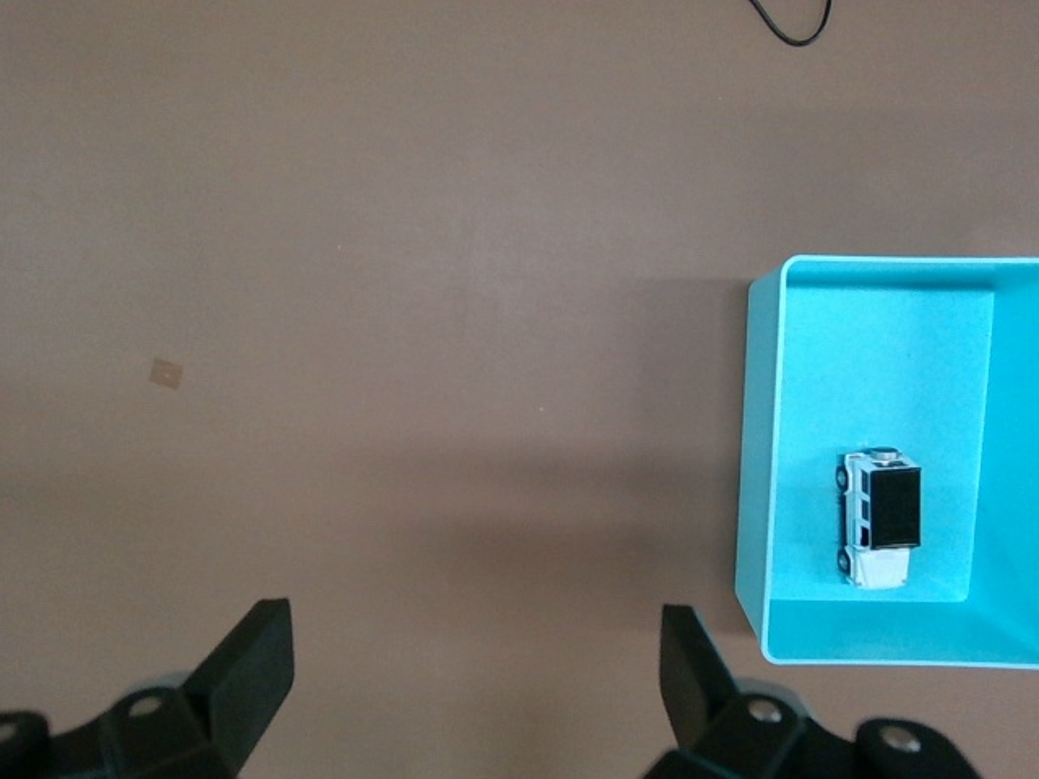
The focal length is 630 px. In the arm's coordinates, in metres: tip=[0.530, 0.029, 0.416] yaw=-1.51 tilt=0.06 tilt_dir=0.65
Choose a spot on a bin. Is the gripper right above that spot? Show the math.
Bin: at (755, 487)
Spot straight below the gripper: (523, 426)
Offset right in the image: about 0.198 m
Offset up in the image: about -0.047 m
Image right, in the arm's axes = (cos(yaw), sin(yaw)) = (cos(-1.51), sin(-1.51)) = (0.061, -0.998)
Image up, in the arm's axes = (-sin(yaw), cos(yaw)) = (0.998, 0.061)
Move = offset right * image right + offset up * image up = 0.198 * (0.061, -0.998) + (-0.047) * (0.998, 0.061) = (-0.035, -0.200) m
Target = tip + move = (0.530, 0.029) + (-0.035, -0.200) = (0.495, -0.171) m
Distance to move = sqrt((-0.035)^2 + (-0.200)^2) = 0.203 m
Lined up (within 0.02 m)? 0.203 >= 0.02, so no
